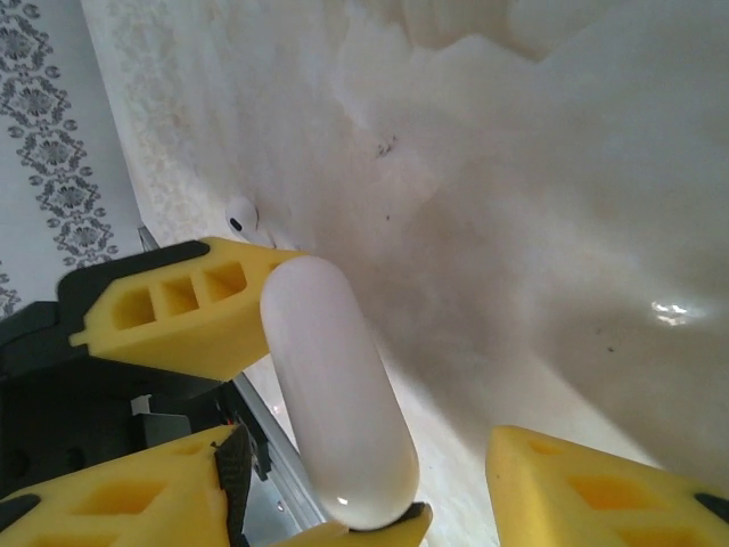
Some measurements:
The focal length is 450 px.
Is the charging case @ (337,388) less than 3 centimeters from the gripper's fingertips?
Answer: yes
